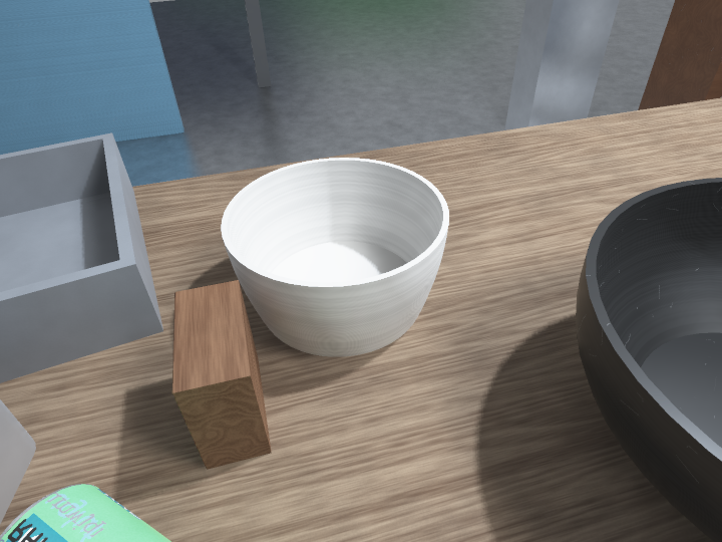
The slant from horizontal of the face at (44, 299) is 90°.
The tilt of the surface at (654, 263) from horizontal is 62°.
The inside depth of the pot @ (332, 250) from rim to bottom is 2.6 inches.
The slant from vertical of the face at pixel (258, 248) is 12°.
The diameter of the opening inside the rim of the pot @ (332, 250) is 5.3 inches.
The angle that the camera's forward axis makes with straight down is 50°.
